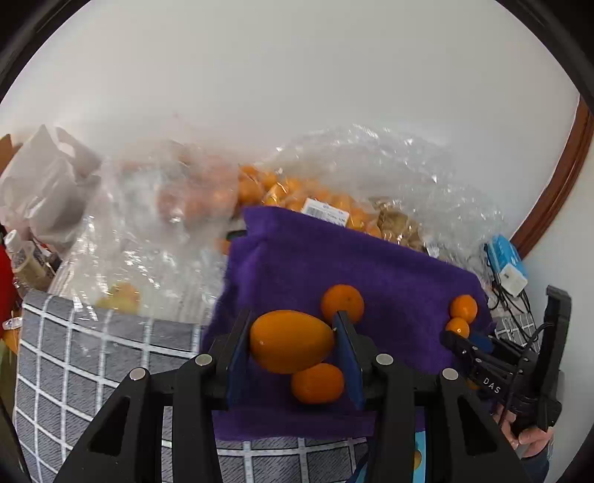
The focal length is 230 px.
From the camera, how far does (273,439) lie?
13.3 centimetres

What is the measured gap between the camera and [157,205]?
191 mm

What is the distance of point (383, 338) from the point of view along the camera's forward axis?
208mm

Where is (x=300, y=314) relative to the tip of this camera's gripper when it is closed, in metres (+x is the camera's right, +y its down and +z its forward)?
(0.003, -0.009, -0.026)

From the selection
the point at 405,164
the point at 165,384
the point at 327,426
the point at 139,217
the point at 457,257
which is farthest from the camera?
the point at 457,257

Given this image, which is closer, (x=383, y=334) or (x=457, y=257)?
(x=383, y=334)

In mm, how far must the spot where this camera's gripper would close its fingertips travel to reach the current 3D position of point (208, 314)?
93

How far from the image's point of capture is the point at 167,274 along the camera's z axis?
187mm

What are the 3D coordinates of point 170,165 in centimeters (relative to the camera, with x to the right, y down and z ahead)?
(-12.8, -9.7, 20.1)

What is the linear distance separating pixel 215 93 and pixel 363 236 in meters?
0.286

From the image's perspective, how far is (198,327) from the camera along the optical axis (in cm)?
17.4

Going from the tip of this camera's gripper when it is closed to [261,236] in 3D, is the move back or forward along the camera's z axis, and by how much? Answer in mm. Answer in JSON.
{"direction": "forward", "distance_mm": 84}

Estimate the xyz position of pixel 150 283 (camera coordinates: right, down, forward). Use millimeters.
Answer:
(-130, 23, 178)

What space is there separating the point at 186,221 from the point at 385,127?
310 mm

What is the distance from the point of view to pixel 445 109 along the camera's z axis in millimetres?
250

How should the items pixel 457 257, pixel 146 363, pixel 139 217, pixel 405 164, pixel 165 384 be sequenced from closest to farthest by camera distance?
1. pixel 165 384
2. pixel 146 363
3. pixel 139 217
4. pixel 405 164
5. pixel 457 257

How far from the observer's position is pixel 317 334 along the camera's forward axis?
0.097m

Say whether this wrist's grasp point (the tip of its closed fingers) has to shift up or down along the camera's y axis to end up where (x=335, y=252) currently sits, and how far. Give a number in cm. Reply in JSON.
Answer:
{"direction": "up", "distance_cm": 4.1}

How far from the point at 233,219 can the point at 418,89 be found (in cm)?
33.7

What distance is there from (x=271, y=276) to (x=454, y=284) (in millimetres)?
265

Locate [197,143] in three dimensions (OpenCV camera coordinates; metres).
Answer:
(-0.150, -0.180, 0.304)

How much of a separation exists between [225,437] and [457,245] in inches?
17.58

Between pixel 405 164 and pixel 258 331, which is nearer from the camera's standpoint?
pixel 258 331

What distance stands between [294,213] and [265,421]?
202 mm

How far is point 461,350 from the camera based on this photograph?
17.7cm

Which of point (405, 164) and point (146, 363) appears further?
point (405, 164)

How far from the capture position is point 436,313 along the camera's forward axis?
0.812ft
